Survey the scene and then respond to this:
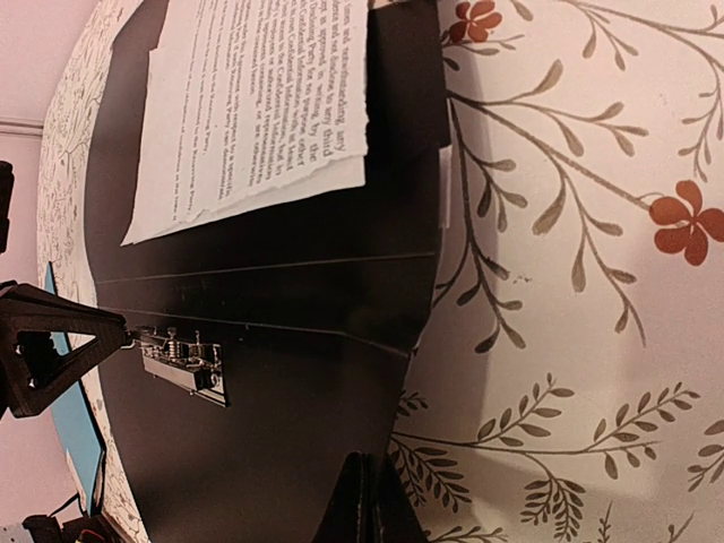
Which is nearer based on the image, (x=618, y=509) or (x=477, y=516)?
(x=618, y=509)

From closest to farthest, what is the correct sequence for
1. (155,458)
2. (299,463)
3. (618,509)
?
(618,509) → (299,463) → (155,458)

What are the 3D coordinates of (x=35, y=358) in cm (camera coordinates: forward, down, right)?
(16.0, 5.0, -18.7)

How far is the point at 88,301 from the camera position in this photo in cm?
29.6

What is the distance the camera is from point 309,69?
0.334ft

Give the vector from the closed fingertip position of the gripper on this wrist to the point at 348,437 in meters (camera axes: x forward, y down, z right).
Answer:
(0.017, -0.001, -0.006)

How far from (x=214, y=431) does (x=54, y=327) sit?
10.8 cm

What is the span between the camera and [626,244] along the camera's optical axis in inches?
2.85

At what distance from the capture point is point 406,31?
9.2 cm

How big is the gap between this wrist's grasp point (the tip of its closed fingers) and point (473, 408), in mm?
32

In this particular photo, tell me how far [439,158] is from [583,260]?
4.2 centimetres

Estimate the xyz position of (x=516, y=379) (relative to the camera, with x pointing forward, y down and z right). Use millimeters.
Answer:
(88, 27, 38)

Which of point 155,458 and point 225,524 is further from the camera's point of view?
point 155,458

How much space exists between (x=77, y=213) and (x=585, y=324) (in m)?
0.43

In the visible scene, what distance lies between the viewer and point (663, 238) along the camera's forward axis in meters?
0.07

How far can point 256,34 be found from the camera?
12.1 centimetres

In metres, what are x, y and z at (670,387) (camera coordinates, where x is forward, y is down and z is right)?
(0.066, 0.027, 0.070)

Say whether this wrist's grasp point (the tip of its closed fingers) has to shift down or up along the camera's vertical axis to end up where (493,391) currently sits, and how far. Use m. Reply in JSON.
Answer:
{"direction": "up", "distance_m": 0.021}

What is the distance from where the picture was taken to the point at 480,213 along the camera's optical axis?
0.304 ft

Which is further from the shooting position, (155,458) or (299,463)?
(155,458)

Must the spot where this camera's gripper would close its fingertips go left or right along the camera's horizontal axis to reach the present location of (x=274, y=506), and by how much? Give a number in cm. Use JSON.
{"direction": "left", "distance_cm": 3.9}

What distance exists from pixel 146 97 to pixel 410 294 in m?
0.20

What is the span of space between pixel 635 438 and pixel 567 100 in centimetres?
8.3

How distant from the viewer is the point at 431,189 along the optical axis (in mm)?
93

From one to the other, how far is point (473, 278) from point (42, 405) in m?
0.23

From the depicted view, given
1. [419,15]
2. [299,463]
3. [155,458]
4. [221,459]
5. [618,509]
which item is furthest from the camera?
[155,458]

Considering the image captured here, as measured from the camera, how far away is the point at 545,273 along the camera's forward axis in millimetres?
84
